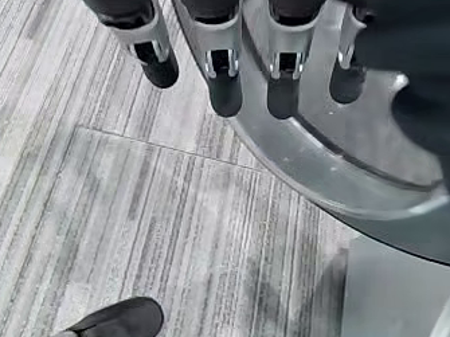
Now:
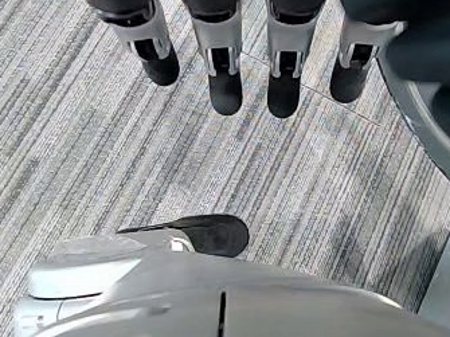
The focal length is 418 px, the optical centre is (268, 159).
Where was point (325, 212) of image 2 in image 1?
[234, 265]
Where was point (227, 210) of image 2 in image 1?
[134, 292]
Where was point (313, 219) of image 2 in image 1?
[224, 275]
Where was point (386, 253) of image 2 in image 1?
[299, 287]
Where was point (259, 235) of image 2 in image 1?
[174, 308]
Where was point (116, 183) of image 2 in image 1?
[6, 300]
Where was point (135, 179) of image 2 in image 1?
[27, 290]
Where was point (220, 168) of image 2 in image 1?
[119, 252]
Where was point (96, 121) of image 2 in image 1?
out of view
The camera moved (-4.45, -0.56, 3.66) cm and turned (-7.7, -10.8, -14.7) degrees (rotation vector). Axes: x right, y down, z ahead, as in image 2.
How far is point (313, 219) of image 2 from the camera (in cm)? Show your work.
Same point in image 1: (224, 275)
Lens distortion: small
With the camera's turn undone = (224, 275) rotated by (7.7, 10.8, 14.7) degrees = (282, 212)
Disparity in x = 282 − 313 = -31 px
Pixels from centre = 282 − 268 = 14 px
Depth = (focal length × move right − pixels from centre × move ahead) ÷ disparity = (418 × (-4.45) − 14 × 3.66) ÷ (-31) = (-1860.1 − 51.24) ÷ (-31) = -1911.34 ÷ (-31) = 61.7 cm
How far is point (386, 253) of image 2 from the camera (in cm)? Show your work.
Same point in image 1: (299, 287)
Lens distortion: small
With the camera's turn undone = (299, 287) rotated by (7.7, 10.8, 14.7) degrees = (351, 244)
Disparity in x = 351 − 386 = -35 px
Pixels from centre = 351 − 268 = 83 px
Depth = (focal length × move right − pixels from centre × move ahead) ÷ disparity = (418 × (-4.45) − 83 × 3.66) ÷ (-35) = (-1860.1 − 303.78) ÷ (-35) = -2163.88 ÷ (-35) = 61.8 cm
